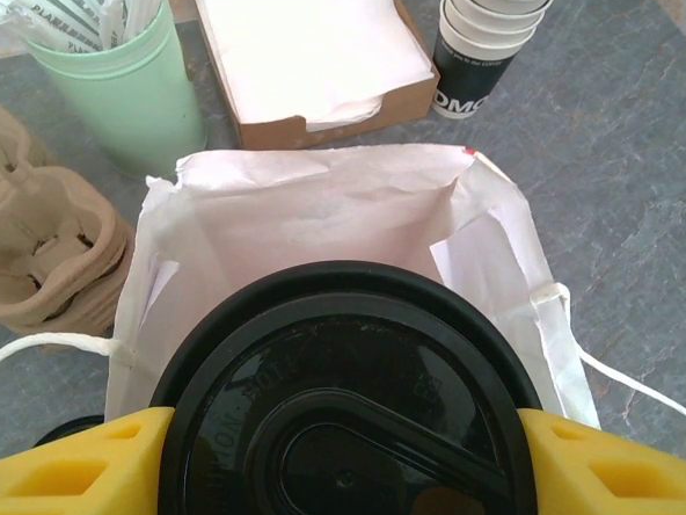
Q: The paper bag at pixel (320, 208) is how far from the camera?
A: Close to 0.188 m.
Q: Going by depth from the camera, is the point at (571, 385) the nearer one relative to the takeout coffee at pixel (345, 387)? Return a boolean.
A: False
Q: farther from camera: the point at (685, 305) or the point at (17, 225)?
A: The point at (685, 305) sits farther back.
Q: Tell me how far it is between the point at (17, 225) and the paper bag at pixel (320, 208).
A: Approximately 0.268 m.
